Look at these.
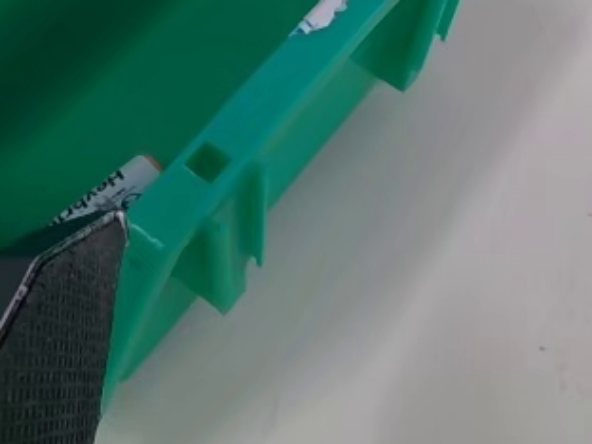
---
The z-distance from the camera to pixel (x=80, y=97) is twenty-four centimetres.
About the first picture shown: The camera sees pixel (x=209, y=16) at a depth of twenty-six centimetres.
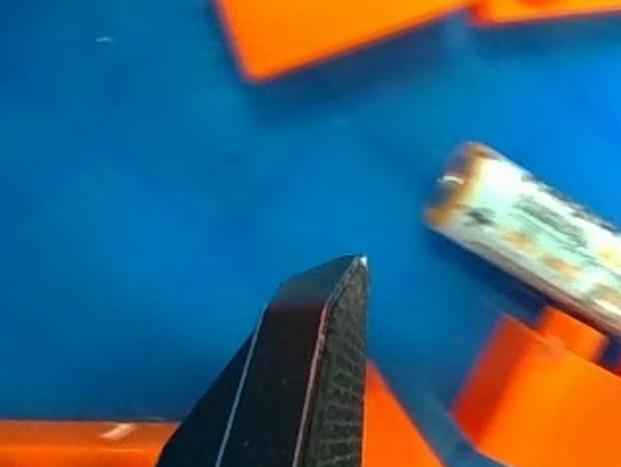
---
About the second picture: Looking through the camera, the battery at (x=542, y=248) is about eleven centimetres away.
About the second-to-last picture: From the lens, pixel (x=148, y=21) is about twenty-six centimetres away.
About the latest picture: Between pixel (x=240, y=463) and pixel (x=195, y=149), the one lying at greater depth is pixel (x=195, y=149).
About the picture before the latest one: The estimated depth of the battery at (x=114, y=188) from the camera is twenty centimetres.
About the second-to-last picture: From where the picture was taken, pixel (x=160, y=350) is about twenty-one centimetres away.
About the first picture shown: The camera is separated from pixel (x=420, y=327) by twenty-two centimetres.
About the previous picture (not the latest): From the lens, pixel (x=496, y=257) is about twenty-three centimetres away.
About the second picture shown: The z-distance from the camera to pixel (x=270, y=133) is eleven centimetres.
